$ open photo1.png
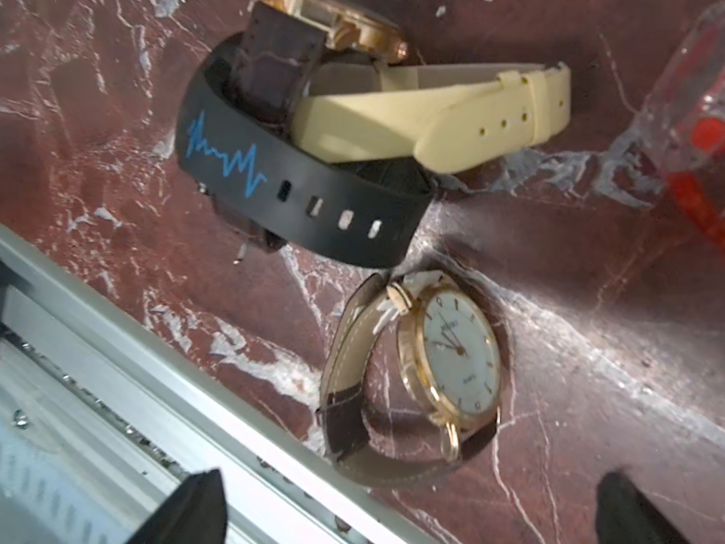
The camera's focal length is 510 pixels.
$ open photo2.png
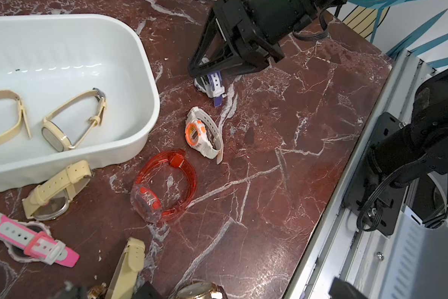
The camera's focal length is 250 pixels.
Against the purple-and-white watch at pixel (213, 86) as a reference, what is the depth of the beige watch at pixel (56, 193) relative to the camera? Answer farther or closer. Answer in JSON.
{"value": "closer"}
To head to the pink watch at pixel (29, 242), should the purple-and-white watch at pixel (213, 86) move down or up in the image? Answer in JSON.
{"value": "down"}
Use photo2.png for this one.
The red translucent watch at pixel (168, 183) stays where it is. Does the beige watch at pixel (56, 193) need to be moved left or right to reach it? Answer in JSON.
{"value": "right"}
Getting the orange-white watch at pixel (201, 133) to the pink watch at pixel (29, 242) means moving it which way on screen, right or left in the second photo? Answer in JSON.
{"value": "left"}
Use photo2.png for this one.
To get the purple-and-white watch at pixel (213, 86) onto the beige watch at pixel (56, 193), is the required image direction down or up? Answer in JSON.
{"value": "down"}
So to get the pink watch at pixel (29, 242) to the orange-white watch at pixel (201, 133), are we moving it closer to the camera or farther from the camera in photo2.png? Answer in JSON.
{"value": "farther"}
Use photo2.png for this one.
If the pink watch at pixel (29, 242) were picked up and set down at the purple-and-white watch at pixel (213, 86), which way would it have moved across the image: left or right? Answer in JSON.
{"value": "right"}
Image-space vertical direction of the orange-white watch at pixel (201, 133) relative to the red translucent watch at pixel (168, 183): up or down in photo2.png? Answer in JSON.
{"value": "up"}
